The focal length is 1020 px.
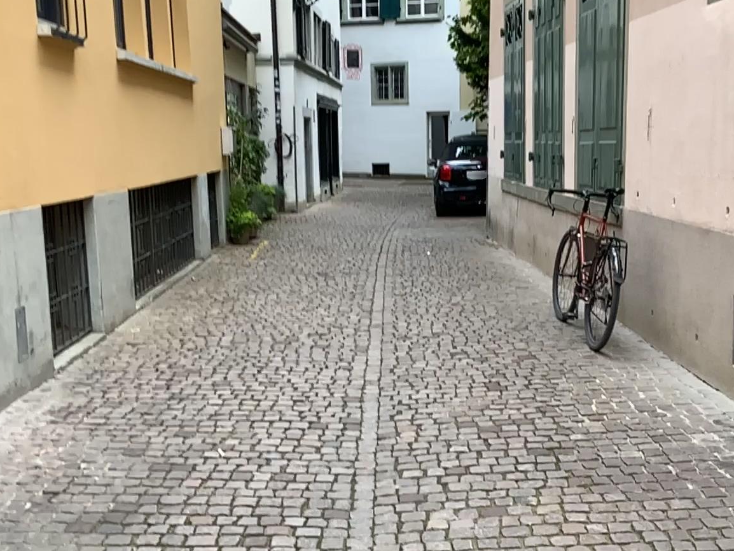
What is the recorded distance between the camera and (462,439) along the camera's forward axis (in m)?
4.91

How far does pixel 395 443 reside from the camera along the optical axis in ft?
16.0

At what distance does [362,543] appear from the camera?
372 centimetres

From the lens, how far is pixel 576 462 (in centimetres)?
447

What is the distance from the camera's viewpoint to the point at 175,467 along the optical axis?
4.59 meters

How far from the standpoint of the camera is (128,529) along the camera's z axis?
3859 mm
